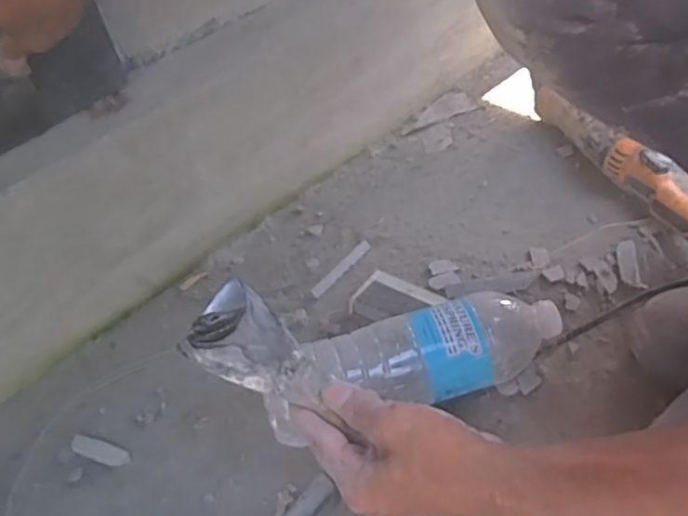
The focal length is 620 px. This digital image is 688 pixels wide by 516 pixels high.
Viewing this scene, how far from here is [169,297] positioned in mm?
666

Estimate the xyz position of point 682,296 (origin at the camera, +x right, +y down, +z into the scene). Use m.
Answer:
(0.303, 0.034, 0.539)

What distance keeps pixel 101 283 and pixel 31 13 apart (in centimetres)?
26.5

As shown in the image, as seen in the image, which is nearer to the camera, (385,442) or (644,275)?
(385,442)

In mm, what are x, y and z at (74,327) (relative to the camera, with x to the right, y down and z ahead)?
(-260, 67, 608)

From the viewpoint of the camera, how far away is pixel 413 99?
0.888 m

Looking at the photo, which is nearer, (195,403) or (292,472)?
(292,472)

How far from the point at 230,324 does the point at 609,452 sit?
0.242 metres

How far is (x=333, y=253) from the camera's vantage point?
0.693 m

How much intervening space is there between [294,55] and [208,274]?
0.832ft

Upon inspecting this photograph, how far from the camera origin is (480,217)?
713 mm

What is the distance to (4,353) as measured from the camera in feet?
1.838

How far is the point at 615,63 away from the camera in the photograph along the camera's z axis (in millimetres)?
394

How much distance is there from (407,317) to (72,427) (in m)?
0.313

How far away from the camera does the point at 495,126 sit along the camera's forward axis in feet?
2.796

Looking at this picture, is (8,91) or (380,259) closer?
(8,91)

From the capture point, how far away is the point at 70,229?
1.824ft

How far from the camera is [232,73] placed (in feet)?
2.009

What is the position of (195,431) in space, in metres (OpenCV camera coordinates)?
(-0.130, 0.152, 0.546)

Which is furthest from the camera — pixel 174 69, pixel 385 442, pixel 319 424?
pixel 174 69

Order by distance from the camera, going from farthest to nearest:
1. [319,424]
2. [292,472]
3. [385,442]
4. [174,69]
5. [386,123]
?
1. [386,123]
2. [174,69]
3. [292,472]
4. [319,424]
5. [385,442]

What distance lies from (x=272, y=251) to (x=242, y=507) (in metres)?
0.294

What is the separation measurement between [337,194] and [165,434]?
0.359 meters
